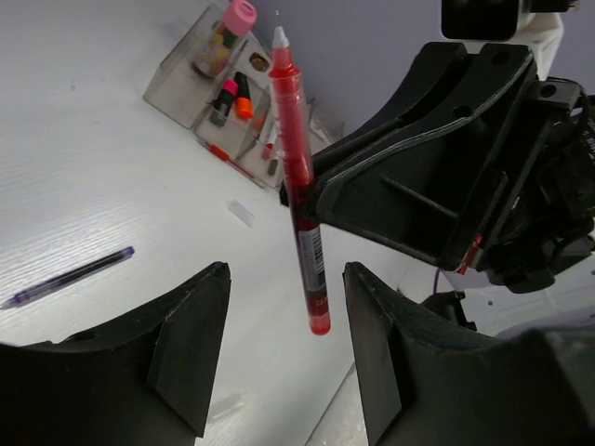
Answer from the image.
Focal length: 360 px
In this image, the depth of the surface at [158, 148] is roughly 0.476 m.
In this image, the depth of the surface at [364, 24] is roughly 0.720 m.
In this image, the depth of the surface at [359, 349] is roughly 0.114 m.
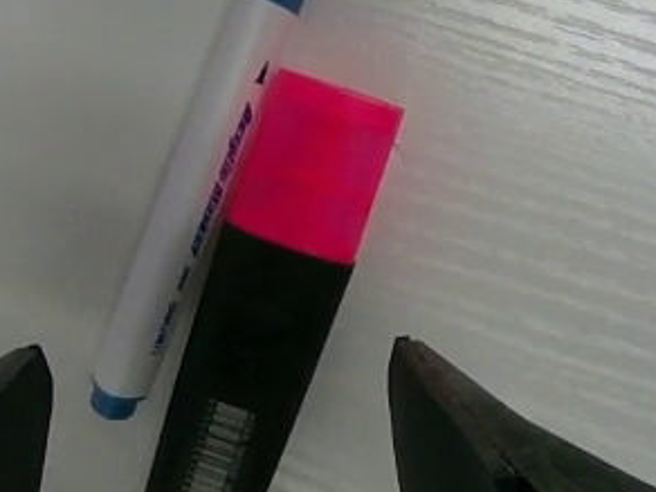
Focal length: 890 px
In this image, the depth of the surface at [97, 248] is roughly 0.192 m.
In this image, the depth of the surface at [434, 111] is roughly 0.188 m.
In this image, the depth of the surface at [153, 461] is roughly 0.192 m.
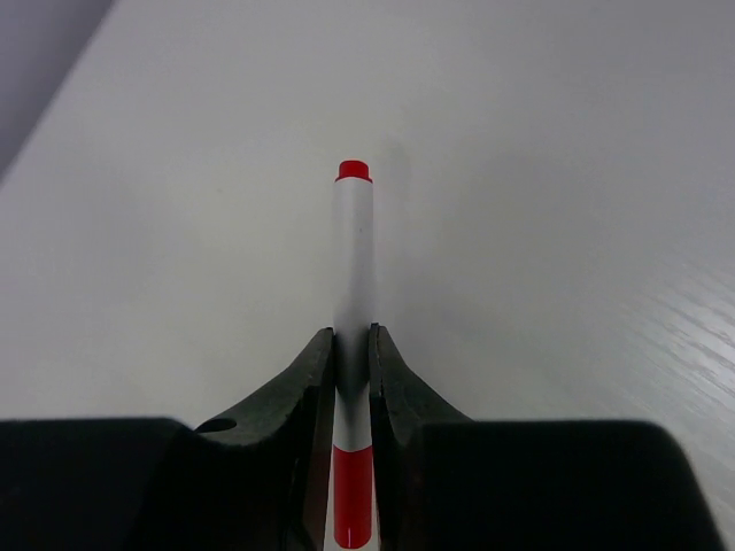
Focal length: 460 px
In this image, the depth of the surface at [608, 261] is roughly 0.149 m.
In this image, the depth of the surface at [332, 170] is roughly 0.195 m.
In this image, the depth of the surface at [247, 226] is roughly 0.206 m.
